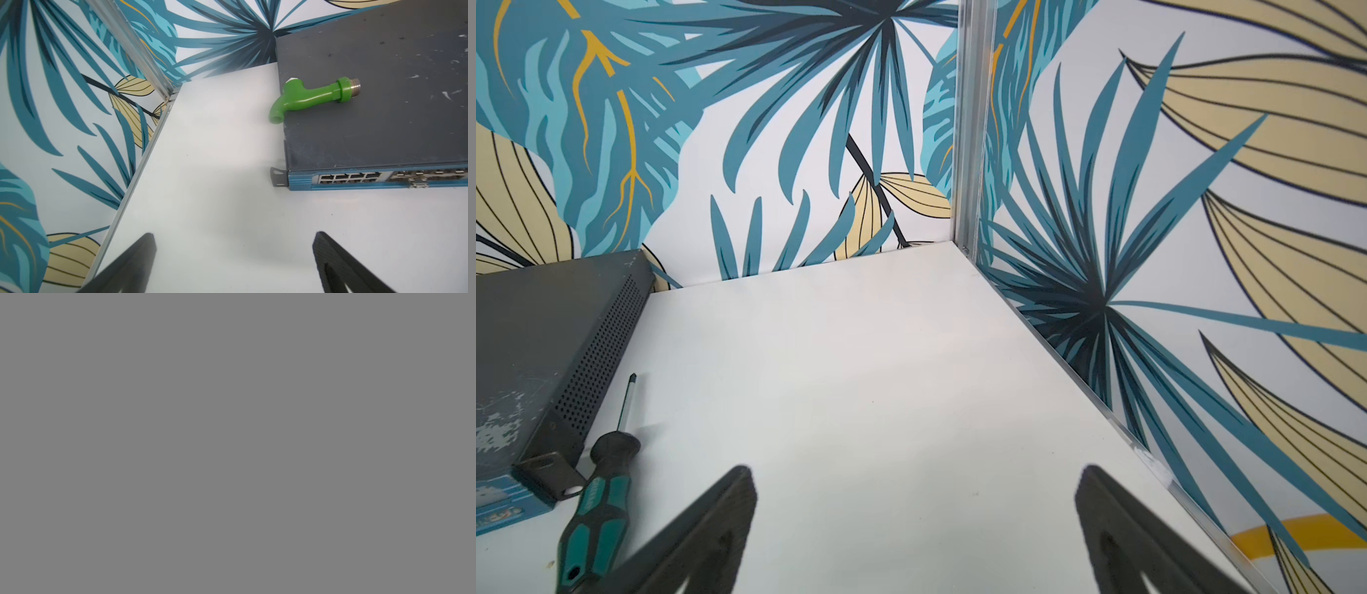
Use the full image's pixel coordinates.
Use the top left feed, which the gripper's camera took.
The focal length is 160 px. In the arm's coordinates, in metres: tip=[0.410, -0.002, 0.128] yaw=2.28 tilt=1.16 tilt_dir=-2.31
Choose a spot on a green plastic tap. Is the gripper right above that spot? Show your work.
Green plastic tap: at (311, 99)
Going straight down, the gripper lands at: (260, 260)
Gap right in the image: about 0.088 m
Gap up in the image: about 0.149 m
Image right, in the arm's axes = (cos(yaw), sin(yaw)) = (cos(2.28), sin(2.28)) = (-0.651, 0.759)
Image up, in the arm's axes = (-sin(yaw), cos(yaw)) = (-0.759, -0.651)
Move = gap right * image right + gap up * image up = 0.088 * (-0.651, 0.759) + 0.149 * (-0.759, -0.651) = (-0.170, -0.030) m
New position = tip + move = (0.410, -0.002) + (-0.170, -0.030) = (0.240, -0.032) m
Length of the move = sqrt((-0.170)^2 + (-0.030)^2) = 0.173 m
Lined up (within 0.02 m)? 0.173 >= 0.02, so no
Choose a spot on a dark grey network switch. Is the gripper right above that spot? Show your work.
Dark grey network switch: at (380, 101)
Going straight down, the gripper lands at: (260, 260)
Gap right in the image: about 0.162 m
Gap up in the image: about 0.136 m
Image right, in the arm's axes = (cos(yaw), sin(yaw)) = (cos(2.28), sin(2.28)) = (-0.651, 0.759)
Image up, in the arm's axes = (-sin(yaw), cos(yaw)) = (-0.759, -0.651)
Move = gap right * image right + gap up * image up = 0.162 * (-0.651, 0.759) + 0.136 * (-0.759, -0.651) = (-0.209, 0.034) m
New position = tip + move = (0.410, -0.002) + (-0.209, 0.034) = (0.201, 0.032) m
Length of the move = sqrt((-0.209)^2 + 0.034^2) = 0.212 m
Lined up (within 0.02 m)? 0.212 >= 0.02, so no
